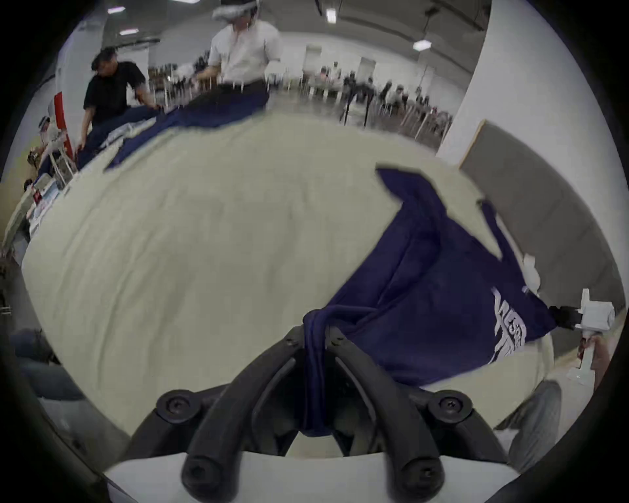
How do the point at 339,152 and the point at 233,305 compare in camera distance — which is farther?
the point at 339,152

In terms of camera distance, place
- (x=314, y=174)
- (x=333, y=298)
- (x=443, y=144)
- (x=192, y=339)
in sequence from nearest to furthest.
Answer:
1. (x=192, y=339)
2. (x=333, y=298)
3. (x=314, y=174)
4. (x=443, y=144)

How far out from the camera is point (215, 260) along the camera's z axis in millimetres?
221

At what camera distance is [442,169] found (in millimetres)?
689

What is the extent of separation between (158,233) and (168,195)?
0.323 feet

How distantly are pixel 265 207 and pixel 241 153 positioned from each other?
0.225 m

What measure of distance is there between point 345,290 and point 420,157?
0.808 metres

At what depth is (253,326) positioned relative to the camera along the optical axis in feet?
0.604

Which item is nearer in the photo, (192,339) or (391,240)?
(192,339)

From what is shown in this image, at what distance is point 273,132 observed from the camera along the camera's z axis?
52.3cm

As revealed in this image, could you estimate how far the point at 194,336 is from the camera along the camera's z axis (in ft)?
0.531

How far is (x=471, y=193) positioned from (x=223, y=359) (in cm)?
101.6

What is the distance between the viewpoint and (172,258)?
0.208m

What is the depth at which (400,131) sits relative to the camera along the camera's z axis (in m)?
3.509

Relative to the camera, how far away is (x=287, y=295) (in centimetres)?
21.4

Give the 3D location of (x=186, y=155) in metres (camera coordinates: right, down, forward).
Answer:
(-0.333, -0.252, 0.369)

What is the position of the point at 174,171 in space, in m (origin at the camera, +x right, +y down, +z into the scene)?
(-0.321, -0.184, 0.321)

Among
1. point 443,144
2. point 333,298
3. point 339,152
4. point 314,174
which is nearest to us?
point 333,298

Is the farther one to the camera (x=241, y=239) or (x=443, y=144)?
(x=443, y=144)

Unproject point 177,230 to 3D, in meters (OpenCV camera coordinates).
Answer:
(-0.211, -0.034, 0.235)

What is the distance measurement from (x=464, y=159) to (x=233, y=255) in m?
1.250

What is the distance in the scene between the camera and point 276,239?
260 mm

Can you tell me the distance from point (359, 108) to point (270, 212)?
2.992 metres
